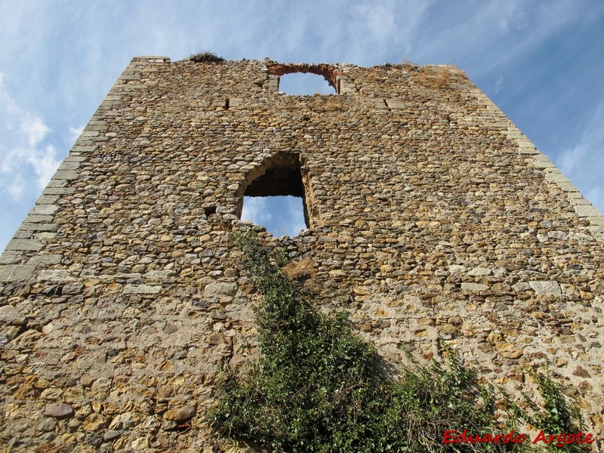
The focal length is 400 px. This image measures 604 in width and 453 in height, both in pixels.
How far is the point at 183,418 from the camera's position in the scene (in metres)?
3.36

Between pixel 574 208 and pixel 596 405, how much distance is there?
2.74 m

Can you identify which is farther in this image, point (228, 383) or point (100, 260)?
point (100, 260)

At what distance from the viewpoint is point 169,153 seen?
18.6 ft

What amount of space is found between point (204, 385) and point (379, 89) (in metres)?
5.89

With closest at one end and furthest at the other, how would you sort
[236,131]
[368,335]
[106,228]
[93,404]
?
[93,404], [368,335], [106,228], [236,131]

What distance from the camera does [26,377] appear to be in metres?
3.51

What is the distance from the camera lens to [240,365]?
146 inches

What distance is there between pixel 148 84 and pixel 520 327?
22.1 feet

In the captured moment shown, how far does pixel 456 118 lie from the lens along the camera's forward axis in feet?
22.1

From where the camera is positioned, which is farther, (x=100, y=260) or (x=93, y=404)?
(x=100, y=260)

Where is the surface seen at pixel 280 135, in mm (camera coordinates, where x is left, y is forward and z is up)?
(332, 6117, 1403)

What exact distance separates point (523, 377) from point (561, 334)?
74 centimetres

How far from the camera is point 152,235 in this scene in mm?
4652

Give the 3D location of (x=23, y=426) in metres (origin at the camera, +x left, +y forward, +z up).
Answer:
(2.27, 3.23, -1.63)

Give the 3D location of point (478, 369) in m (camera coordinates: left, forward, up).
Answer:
(-1.69, 3.80, -1.37)

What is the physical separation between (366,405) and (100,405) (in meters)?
2.26

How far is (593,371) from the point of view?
12.6 ft

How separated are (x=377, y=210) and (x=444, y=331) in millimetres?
1743

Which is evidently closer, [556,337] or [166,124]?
[556,337]

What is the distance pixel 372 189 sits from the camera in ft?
17.7

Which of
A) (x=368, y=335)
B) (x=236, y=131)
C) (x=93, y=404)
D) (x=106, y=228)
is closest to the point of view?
(x=93, y=404)

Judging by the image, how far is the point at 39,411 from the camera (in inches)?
131
